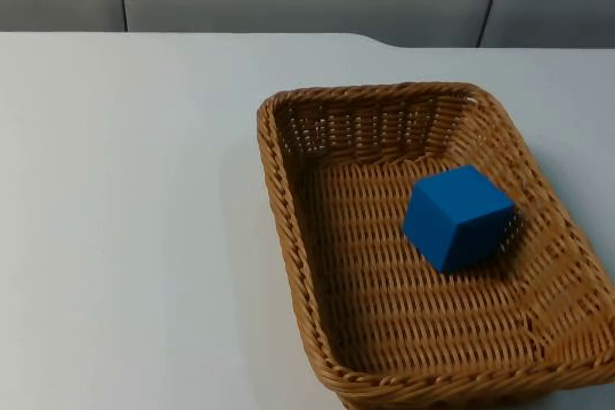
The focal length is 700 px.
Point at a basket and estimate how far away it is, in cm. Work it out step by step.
Position in the image: (284, 230)
Edges: (287, 268), (566, 213)
Span in pixels = √((566 − 287)² + (268 − 213)²) = 284 px
True span ≈ 19.8 cm
Distance from the camera = focal length × true span / span in pixels = 700 × 19.8 / 284 = 48.8 cm
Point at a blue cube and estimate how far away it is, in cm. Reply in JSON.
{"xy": [458, 217], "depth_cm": 48.5}
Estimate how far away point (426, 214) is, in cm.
50.8
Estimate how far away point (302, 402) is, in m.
0.46
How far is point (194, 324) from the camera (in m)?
0.50
